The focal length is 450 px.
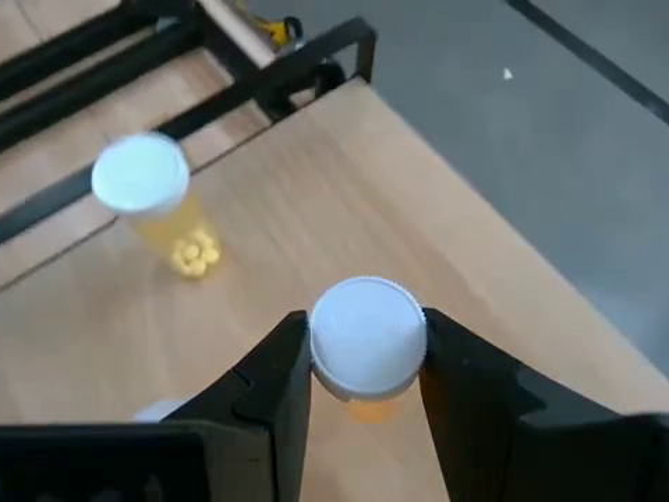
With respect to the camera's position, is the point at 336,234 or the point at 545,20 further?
the point at 545,20

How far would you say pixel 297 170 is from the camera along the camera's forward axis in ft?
0.655

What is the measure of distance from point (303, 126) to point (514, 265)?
0.111m

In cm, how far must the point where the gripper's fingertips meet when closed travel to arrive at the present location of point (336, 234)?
8.3

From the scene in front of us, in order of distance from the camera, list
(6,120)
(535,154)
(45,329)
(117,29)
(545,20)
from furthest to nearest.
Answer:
(545,20) > (535,154) > (117,29) > (6,120) > (45,329)

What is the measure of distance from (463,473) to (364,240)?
11.8 cm

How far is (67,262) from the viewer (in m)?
0.182

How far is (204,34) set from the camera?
0.417 metres

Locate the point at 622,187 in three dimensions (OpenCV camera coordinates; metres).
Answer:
(0.850, -0.187, 1.349)

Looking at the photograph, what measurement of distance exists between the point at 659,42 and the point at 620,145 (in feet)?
1.622

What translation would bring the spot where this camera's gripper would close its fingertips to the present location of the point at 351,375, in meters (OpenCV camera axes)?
(-0.004, 0.008, -0.014)

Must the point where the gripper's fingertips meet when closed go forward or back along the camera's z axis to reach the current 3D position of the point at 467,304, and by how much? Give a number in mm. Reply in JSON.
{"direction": "forward", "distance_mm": 67}

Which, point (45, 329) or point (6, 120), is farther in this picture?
point (6, 120)

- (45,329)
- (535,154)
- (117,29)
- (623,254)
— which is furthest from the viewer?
(535,154)

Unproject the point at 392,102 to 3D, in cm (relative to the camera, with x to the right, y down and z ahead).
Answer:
(18.8, -48.4, 148.0)

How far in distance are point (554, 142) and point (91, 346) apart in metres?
1.513

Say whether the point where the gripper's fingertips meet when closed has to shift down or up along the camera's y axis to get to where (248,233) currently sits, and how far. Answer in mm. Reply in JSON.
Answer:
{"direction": "up", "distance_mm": 26}

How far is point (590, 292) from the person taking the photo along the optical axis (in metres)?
1.226

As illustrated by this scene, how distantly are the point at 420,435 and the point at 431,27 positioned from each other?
172.3 cm

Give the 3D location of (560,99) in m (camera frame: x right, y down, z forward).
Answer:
(0.737, -0.492, 1.483)

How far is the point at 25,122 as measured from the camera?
381mm

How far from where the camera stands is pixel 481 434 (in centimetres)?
6.9

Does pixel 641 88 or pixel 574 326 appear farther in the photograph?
pixel 641 88

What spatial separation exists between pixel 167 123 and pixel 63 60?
0.327 metres

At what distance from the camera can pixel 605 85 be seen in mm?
1505

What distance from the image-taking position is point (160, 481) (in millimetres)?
36

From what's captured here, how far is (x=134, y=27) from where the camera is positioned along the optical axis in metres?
0.419
